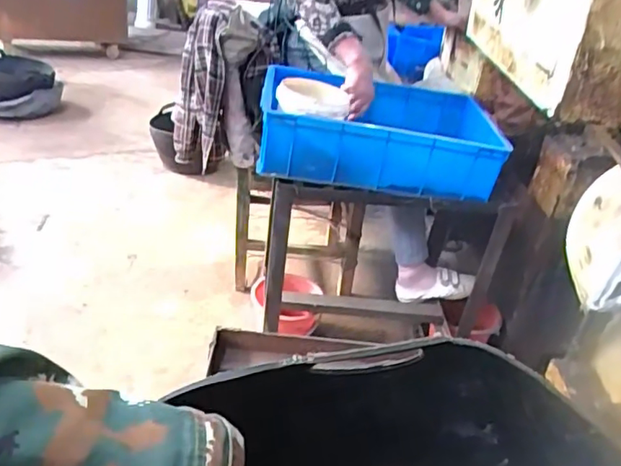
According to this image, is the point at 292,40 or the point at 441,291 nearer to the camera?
the point at 292,40

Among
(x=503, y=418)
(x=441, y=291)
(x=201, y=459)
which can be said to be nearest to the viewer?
(x=201, y=459)

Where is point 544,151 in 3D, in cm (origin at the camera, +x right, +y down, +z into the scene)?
(63.5, -22.0, 153.4)

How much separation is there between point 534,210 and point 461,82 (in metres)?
0.41

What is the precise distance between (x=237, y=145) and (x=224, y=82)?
0.632 ft

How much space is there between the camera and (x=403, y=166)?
120.6 centimetres

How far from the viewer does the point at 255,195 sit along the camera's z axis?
2.18 meters

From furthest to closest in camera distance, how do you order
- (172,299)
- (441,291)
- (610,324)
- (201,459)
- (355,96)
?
1. (172,299)
2. (441,291)
3. (355,96)
4. (610,324)
5. (201,459)

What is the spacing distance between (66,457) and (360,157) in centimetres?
96.1

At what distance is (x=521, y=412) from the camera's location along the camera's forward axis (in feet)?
1.58

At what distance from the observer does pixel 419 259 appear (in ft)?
5.67

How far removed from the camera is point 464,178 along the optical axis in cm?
121.3

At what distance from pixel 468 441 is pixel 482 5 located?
0.41 metres

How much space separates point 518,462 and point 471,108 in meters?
1.06

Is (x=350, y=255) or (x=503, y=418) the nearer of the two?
(x=503, y=418)

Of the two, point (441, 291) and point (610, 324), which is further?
point (441, 291)

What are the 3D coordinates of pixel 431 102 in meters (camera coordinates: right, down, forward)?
(0.308, -0.332, 1.438)

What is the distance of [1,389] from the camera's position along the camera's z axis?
0.992 ft

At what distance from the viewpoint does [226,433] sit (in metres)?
0.40

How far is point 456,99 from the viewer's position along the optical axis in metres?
1.45

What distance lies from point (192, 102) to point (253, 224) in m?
0.73

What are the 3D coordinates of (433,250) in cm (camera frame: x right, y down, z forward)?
(36.2, 5.2, 167.3)

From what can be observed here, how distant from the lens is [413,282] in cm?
173.1
